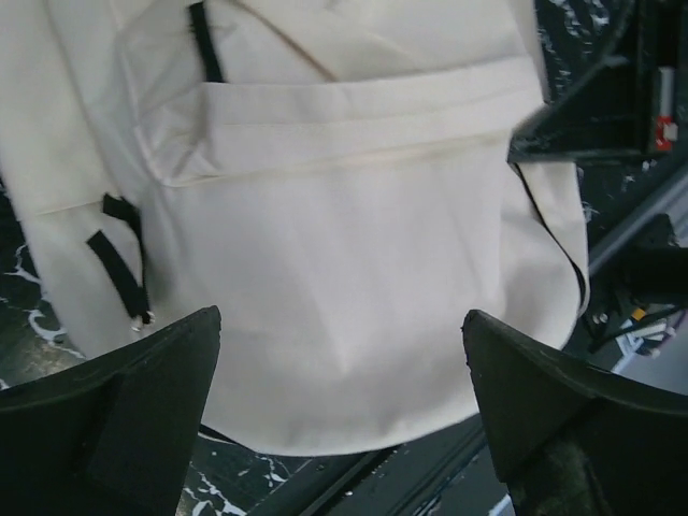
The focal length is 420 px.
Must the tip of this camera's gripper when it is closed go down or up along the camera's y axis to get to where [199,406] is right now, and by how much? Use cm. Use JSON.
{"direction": "down", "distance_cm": 2.5}

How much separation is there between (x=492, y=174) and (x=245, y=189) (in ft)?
0.551

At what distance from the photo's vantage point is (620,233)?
493mm

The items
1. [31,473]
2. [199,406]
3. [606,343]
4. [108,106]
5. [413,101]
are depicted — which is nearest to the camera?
[31,473]

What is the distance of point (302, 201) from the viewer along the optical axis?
0.231 m

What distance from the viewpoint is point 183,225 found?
0.216 meters

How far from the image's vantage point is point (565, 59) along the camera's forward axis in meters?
0.455

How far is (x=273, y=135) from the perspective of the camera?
0.727ft

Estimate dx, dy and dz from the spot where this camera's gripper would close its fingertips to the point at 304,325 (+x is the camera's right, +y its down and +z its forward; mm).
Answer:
(-21, 16, 83)

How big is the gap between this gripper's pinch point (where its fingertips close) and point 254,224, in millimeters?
95

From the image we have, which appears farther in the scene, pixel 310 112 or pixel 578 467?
pixel 310 112

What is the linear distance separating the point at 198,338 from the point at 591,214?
478mm

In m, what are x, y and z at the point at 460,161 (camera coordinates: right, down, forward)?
(0.076, -0.066, 0.276)

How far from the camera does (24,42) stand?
0.215 meters

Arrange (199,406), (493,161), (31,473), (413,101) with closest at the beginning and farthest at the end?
(31,473) < (199,406) < (413,101) < (493,161)

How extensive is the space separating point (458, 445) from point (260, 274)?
26.6 centimetres

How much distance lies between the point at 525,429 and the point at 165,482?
0.291 feet

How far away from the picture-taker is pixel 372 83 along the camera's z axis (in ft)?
0.785

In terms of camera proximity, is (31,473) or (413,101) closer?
(31,473)

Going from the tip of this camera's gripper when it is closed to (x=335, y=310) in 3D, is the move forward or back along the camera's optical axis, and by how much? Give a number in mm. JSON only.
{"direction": "forward", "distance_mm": 90}

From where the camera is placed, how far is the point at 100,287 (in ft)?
0.742

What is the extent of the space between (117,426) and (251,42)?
212 millimetres

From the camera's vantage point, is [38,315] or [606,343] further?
[606,343]

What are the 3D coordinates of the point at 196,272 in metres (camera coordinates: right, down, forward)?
(-0.078, 0.006, 0.218)

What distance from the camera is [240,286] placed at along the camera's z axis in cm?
22.2

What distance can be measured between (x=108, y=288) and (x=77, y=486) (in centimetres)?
17.8

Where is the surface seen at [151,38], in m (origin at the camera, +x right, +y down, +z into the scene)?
(-0.103, -0.119, 0.221)
